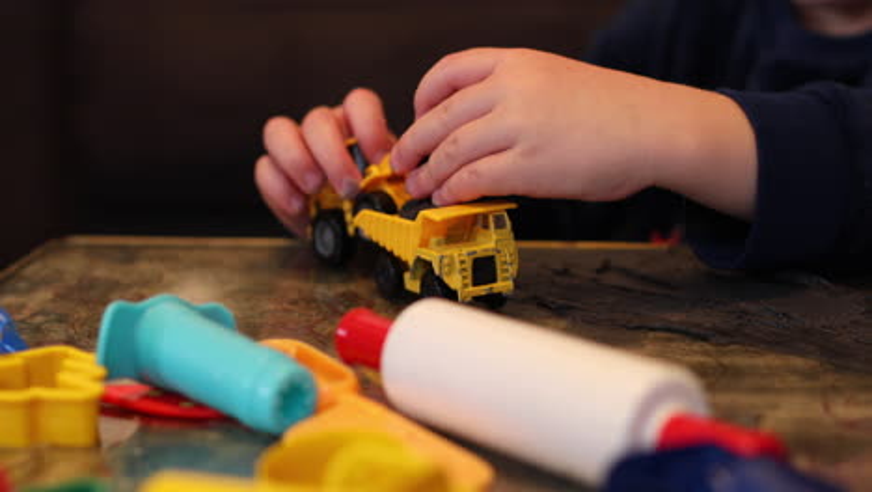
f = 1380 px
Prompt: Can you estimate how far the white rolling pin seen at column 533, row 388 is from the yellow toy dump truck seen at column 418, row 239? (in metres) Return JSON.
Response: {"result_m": 0.132}

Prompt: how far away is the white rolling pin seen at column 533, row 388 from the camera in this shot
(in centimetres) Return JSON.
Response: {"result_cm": 35.9}

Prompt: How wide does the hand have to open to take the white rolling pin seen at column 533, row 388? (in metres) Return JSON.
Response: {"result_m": 0.034}

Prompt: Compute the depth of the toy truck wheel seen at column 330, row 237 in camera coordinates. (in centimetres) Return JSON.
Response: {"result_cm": 54.6}

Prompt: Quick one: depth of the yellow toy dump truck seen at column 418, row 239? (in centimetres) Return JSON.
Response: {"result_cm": 48.1}

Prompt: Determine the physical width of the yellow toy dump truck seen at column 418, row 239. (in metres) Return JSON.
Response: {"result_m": 0.034}

